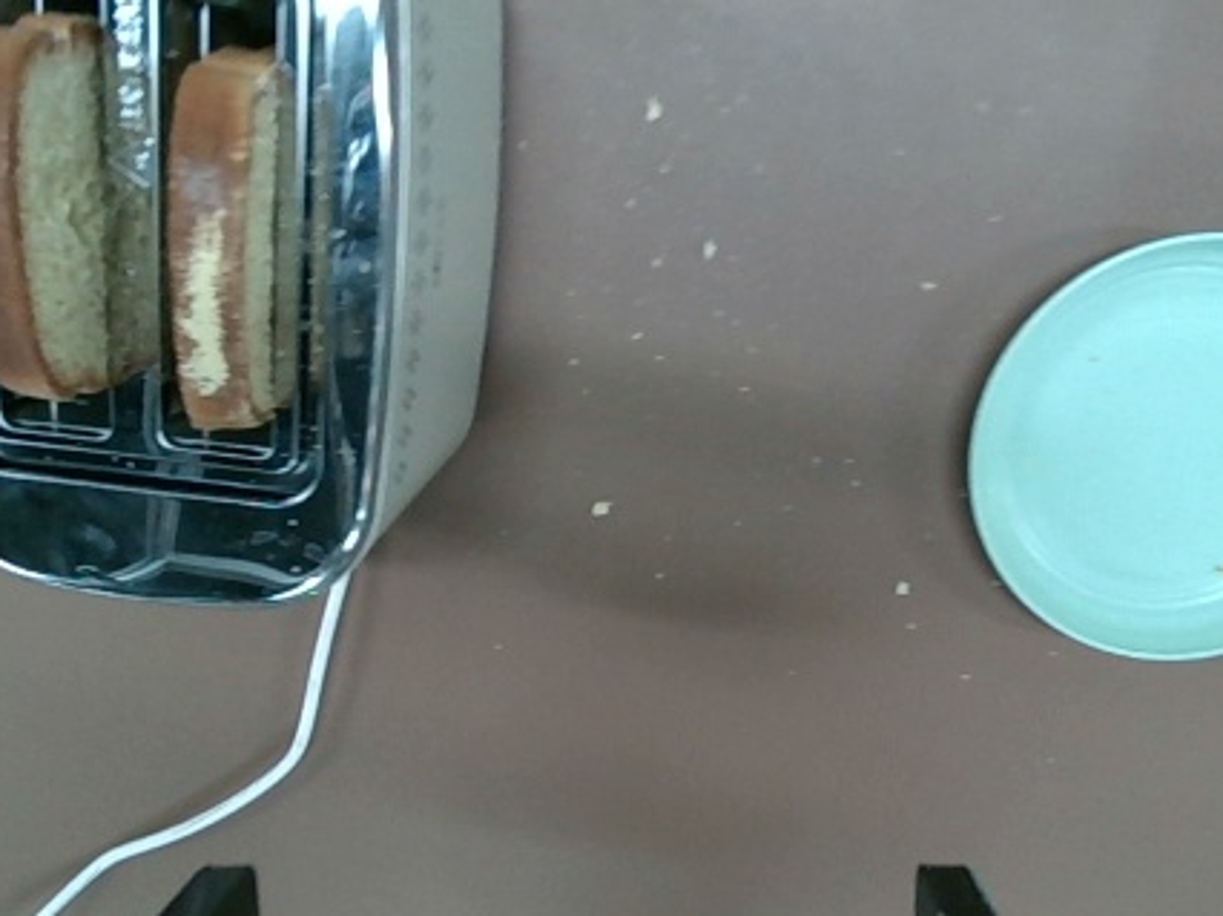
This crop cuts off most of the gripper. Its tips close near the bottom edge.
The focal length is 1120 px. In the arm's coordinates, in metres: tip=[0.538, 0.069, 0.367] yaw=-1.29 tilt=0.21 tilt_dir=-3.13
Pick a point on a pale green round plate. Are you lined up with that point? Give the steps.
Pale green round plate: pixel (1198, 446)
Spot straight below the gripper: (682, 374)
Gap right in the picture ≈ 0.239 m
Gap up in the picture ≈ -0.036 m
Picture right, in the arm's axes = (cos(yaw), sin(yaw)) = (cos(-1.29), sin(-1.29)) = (0.277, -0.961)
Picture up, in the arm's axes = (-sin(yaw), cos(yaw)) = (0.961, 0.277)
Move = gap right * picture right + gap up * picture up = 0.239 * (0.277, -0.961) + (-0.036) * (0.961, 0.277) = (0.032, -0.240) m
New position = tip + move = (0.538, 0.069) + (0.032, -0.240) = (0.570, -0.171) m
Length of the move = sqrt(0.032^2 + (-0.240)^2) = 0.242 m
Lined up (within 0.02 m)? 0.242 >= 0.02, so no
